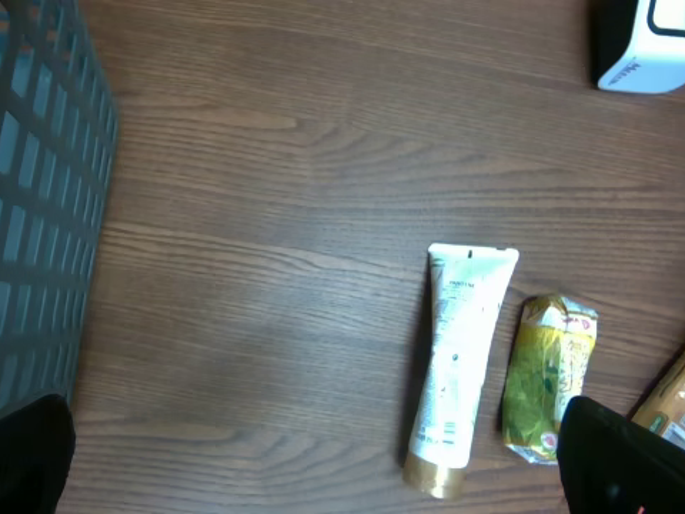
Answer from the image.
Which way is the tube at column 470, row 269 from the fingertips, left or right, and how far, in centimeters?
right by 13.8
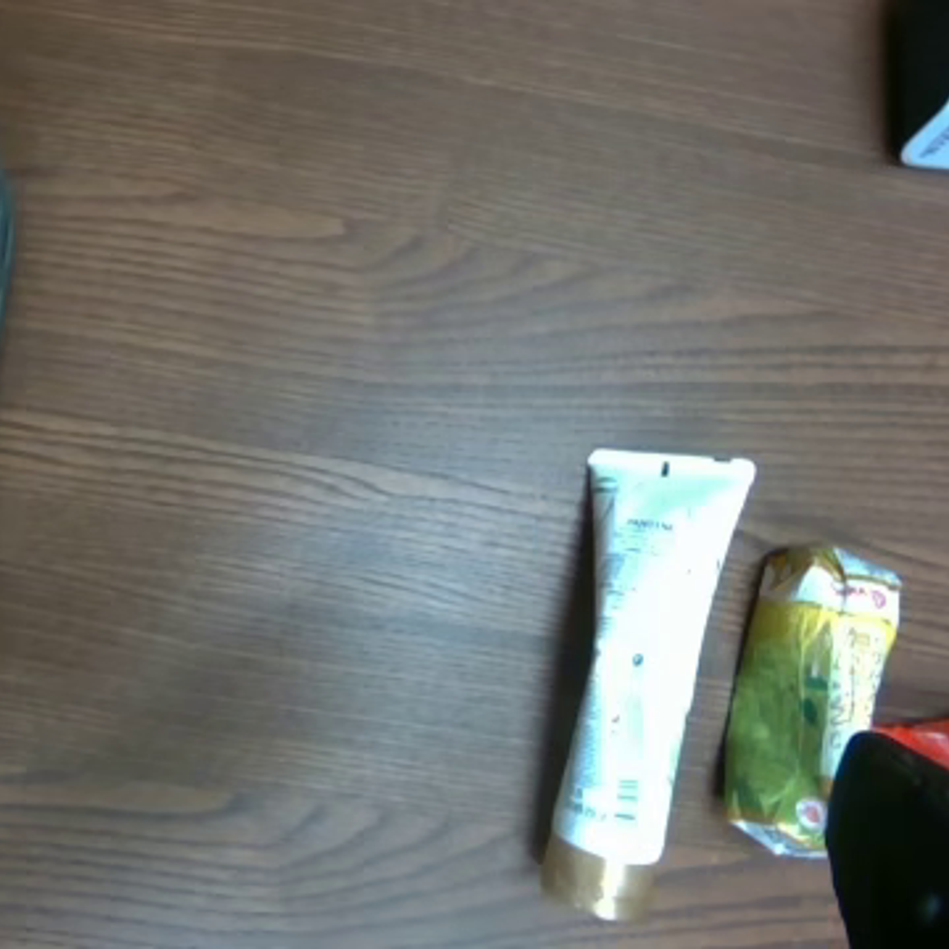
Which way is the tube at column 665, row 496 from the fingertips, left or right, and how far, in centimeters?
right by 13.8
